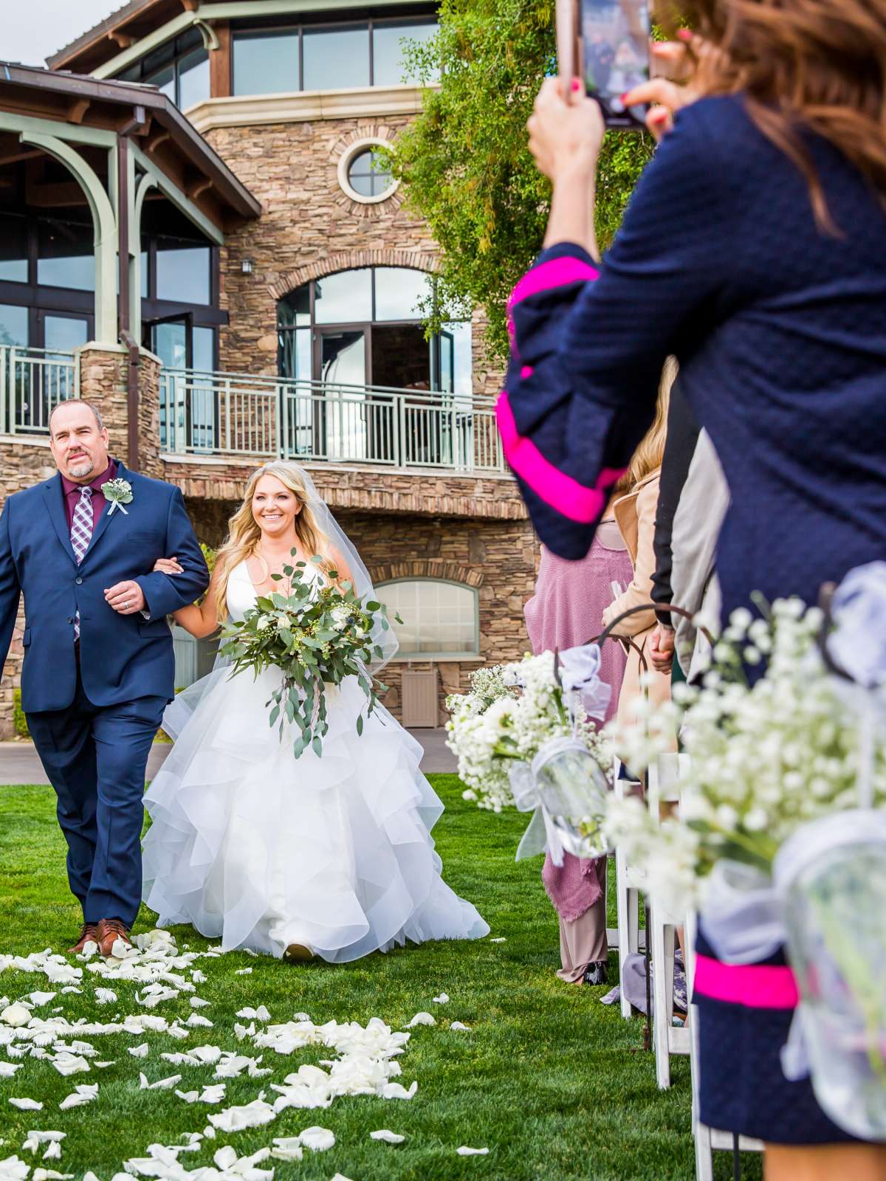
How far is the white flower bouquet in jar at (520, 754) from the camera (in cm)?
203.7
